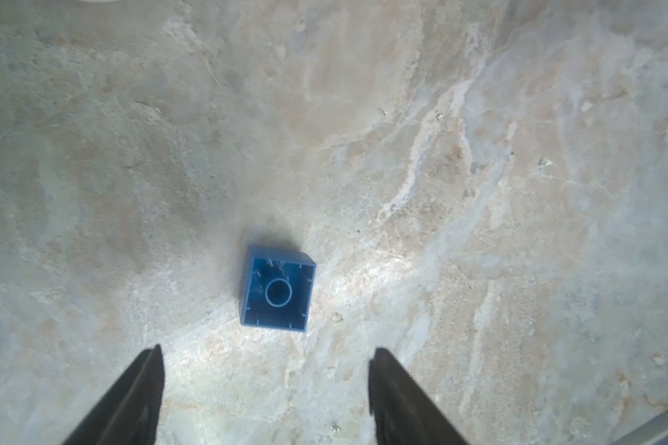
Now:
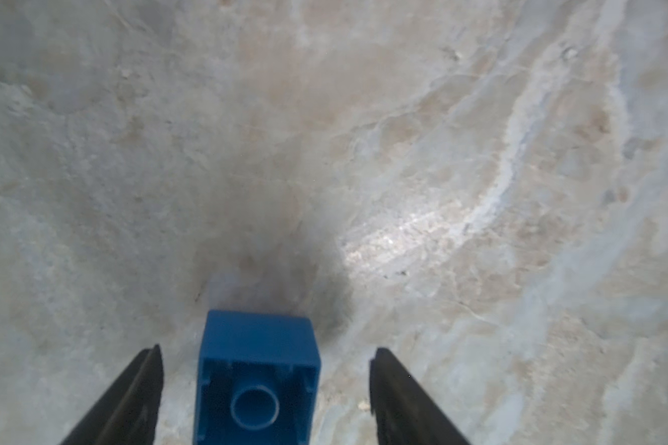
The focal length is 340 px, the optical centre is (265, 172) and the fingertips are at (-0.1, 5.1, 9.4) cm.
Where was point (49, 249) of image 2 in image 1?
[154, 204]
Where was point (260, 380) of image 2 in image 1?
[282, 276]
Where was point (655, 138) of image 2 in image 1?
[485, 163]
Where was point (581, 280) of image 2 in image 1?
[455, 242]
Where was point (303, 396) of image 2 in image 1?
[305, 286]
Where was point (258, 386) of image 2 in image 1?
[281, 279]
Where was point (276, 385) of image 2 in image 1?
[290, 280]
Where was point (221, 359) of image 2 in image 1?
[263, 258]
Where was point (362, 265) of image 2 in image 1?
[336, 225]
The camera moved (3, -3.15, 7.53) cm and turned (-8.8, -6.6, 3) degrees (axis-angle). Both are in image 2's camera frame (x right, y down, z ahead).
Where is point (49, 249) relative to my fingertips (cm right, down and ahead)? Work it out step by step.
In image 1: (154, 204)
Lens distortion: small
Corrected for the turn = (154, 204) rotated by (8.8, 6.6, -3) degrees = (197, 156)
Parallax in x = 197 − 49 = 148 px
Pixels from centre = 197 − 265 = -68 px
Depth = (focal length × move right − pixels from centre × move ahead) / parallax = (340 × 3 − (-68) × 7.53) / 148 = (1020 − (-512.04)) / 148 = 1532.04 / 148 = 10.4 cm
Right of the camera = (x − centre x) × depth / focal length = (49 − 265) × 10.4 / 340 = -6.6 cm
Down from the camera = (y − centre y) × depth / focal length = (249 − 172) × 10.4 / 340 = 2.4 cm
Offset = (right, down, depth) − fingertips = (-6.6, 2.4, 10.4) − (-0.1, 5.1, 9.4) = (-6.5, -2.7, 1.0) cm
Between the fingers? no
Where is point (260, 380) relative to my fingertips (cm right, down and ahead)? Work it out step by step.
In image 1: (282, 276)
Lens distortion: small
Corrected for the turn = (282, 276) rotated by (8.8, 6.6, -3) degrees = (324, 220)
Parallax in y = 220 − 380 = -160 px
Pixels from centre = 220 − 172 = 48 px
Depth = (focal length × move down − pixels from centre × move ahead) / parallax = (340 × (-3.15) − 48 × 7.53) / (-160) = (-1071 − 361.44) / (-160) = -1432.44 / (-160) = 9.0 cm
Right of the camera ≈ -0.1 cm
Down from the camera ≈ 5.1 cm
Offset = (right, down, depth) − fingertips = (-0.1, 5.1, 9.0) − (-0.1, 5.1, 9.4) = (0.0, 0.0, -0.4) cm
Between the fingers? yes
